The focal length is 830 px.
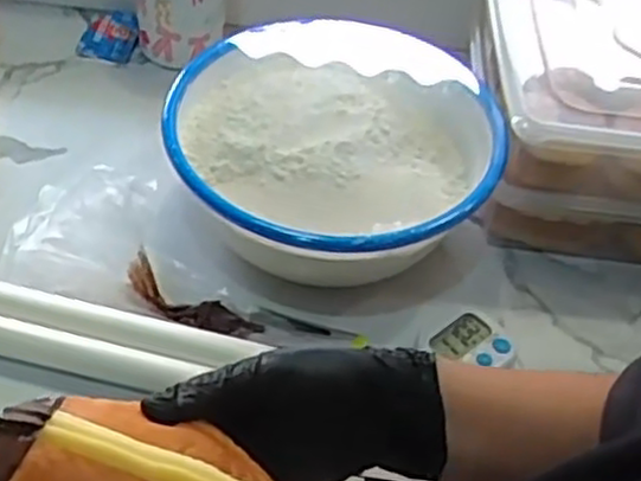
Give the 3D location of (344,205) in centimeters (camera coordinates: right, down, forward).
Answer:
(1.7, -2.6, 61.6)

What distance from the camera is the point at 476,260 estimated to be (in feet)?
2.238

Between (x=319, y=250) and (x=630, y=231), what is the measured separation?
267mm

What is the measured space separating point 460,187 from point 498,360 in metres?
0.143

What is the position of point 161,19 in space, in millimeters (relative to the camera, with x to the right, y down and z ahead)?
(-151, -210, 780)

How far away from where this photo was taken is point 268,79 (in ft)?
2.263

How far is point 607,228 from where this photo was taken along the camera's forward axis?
66.8cm

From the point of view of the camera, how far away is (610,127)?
0.600 meters

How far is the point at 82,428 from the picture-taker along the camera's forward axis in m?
0.324

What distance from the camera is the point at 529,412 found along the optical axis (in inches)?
16.36

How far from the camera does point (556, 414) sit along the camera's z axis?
42.0cm

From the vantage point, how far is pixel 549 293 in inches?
26.37

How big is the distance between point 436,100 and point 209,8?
238 millimetres

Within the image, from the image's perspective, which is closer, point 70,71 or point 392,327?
point 392,327

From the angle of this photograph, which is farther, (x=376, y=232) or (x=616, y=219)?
(x=616, y=219)

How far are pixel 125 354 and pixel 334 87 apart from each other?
28.3 centimetres

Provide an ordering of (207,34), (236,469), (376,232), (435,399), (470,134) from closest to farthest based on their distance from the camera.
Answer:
(236,469)
(435,399)
(376,232)
(470,134)
(207,34)

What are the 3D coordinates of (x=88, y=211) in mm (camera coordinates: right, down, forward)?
(-180, -22, 633)

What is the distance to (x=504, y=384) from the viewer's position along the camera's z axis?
16.70 inches

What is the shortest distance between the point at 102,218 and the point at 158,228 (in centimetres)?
4.6

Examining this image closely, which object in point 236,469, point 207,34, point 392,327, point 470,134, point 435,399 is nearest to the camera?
point 236,469

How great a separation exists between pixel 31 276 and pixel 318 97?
0.871ft
